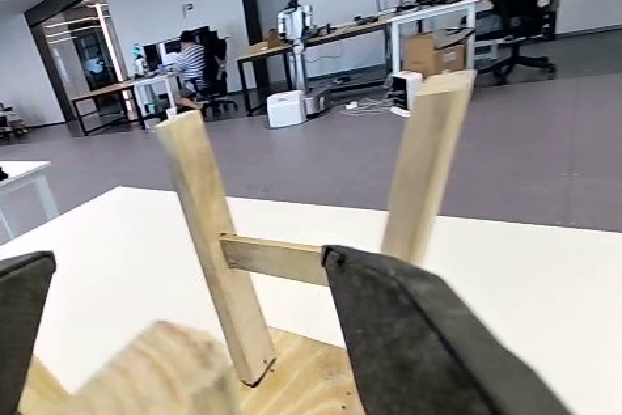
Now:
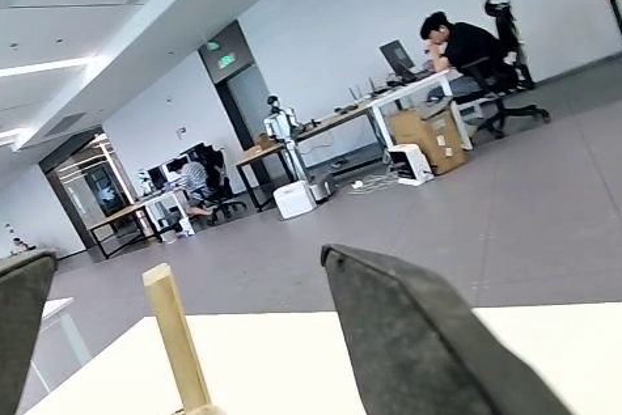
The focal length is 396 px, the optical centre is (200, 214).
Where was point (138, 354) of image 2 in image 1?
[110, 209]
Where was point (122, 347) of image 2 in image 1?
[96, 202]
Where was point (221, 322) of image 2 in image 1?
hidden
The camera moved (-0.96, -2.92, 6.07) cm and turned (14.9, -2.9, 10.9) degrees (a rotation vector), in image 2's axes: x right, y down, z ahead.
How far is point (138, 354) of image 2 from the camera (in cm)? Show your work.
In image 1: (110, 209)
Lens distortion: small
With the camera's turn undone = (110, 209) rotated by (-14.9, 2.9, -10.9) degrees = (139, 329)
Parallax in y = 329 - 354 = -25 px
Pixels from centre = 329 - 214 = 115 px
Depth = (focal length * move down - pixels from centre * move ahead) / parallax = (396 * (-2.92) - 115 * 6.07) / (-25) = (-1156.32 - 698.05) / (-25) = -1854.37 / (-25) = 74.2 cm
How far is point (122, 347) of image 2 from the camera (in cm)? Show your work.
In image 1: (96, 202)
Lens distortion: small
With the camera's turn undone = (96, 202) rotated by (-14.9, 2.9, -10.9) degrees = (124, 324)
Parallax in y = 324 - 347 = -23 px
Pixels from centre = 324 - 214 = 110 px
Depth = (focal length * move down - pixels from centre * move ahead) / parallax = (396 * (-2.92) - 110 * 6.07) / (-23) = (-1156.32 - 667.7) / (-23) = -1824.02 / (-23) = 79.3 cm
